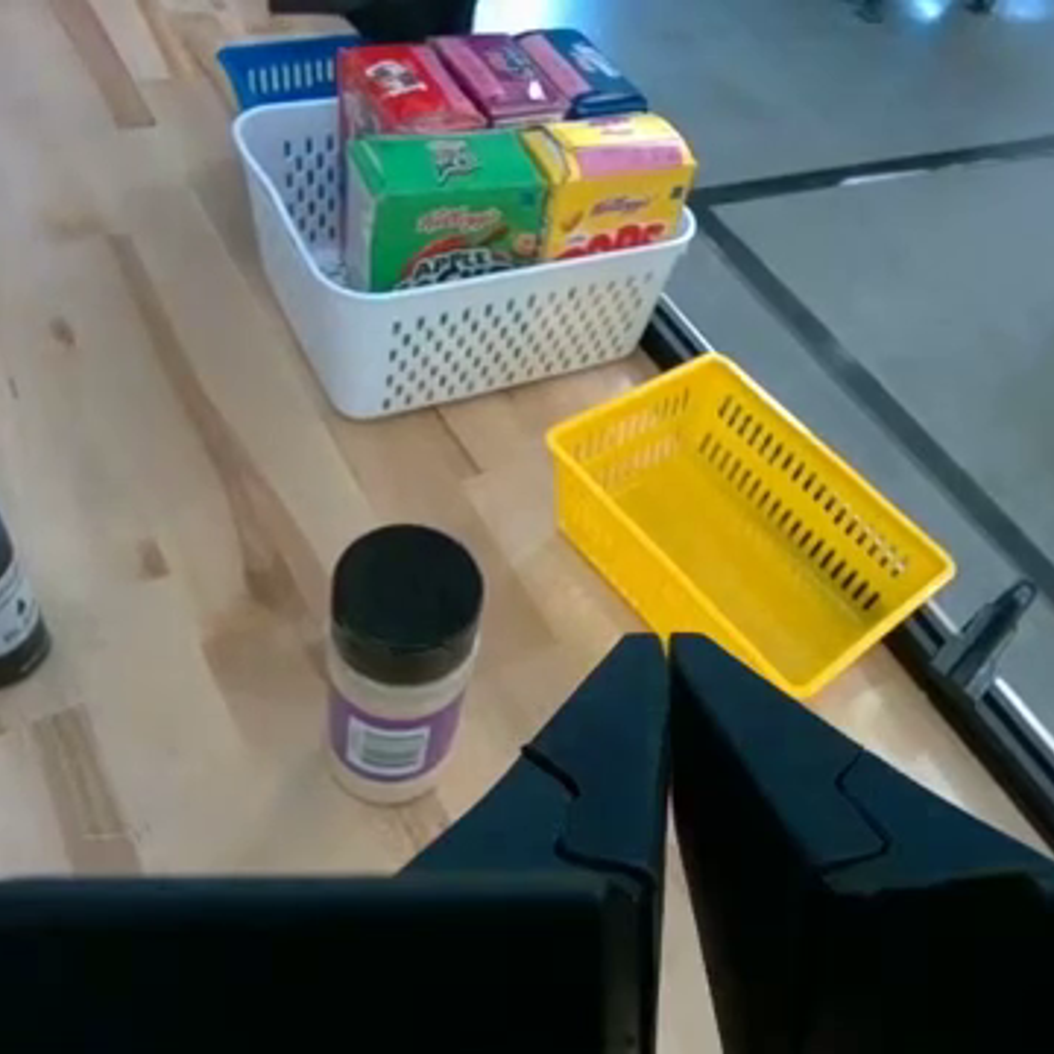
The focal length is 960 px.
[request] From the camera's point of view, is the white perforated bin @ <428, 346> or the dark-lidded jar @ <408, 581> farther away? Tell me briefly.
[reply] Farther: the white perforated bin
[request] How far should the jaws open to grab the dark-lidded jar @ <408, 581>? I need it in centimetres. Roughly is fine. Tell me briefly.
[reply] Somewhere near 4 cm.
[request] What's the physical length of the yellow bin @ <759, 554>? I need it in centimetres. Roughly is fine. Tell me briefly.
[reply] Around 16 cm, longest side.
